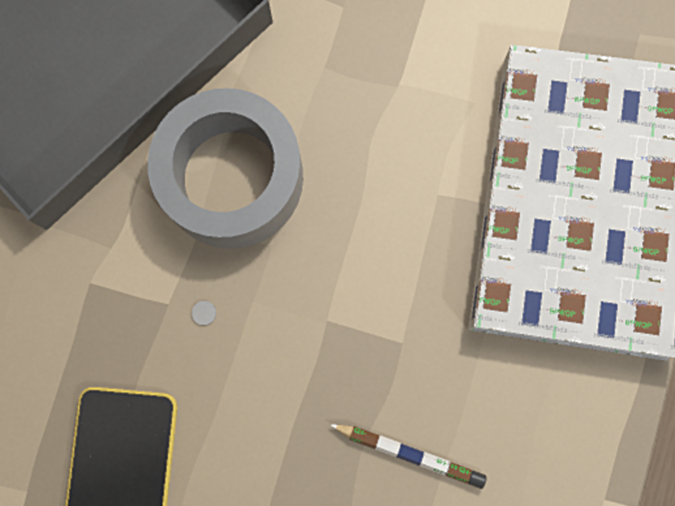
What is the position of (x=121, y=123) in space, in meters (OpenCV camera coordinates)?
(-0.174, -0.104, 0.670)

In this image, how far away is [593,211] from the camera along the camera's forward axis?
2.048ft

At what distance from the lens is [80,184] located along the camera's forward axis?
64.1cm

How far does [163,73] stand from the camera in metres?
0.677

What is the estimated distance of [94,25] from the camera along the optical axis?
685 millimetres

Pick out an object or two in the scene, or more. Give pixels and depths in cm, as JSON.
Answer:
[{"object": "phone", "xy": [116, 498], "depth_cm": 61.6}, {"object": "book", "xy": [593, 202], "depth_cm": 62.5}, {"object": "coin", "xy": [203, 313], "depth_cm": 64.5}]

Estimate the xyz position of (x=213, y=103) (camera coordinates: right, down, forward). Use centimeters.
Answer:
(-9.3, -11.1, 62.5)

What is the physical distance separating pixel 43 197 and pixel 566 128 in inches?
16.02

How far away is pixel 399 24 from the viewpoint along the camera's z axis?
68.4cm

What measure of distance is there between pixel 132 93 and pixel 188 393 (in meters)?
0.245

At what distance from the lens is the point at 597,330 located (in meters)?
0.610

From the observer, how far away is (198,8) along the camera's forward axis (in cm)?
68.6

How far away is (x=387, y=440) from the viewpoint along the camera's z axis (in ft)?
2.040

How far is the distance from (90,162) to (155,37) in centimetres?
12.7

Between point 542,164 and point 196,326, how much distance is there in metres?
0.287
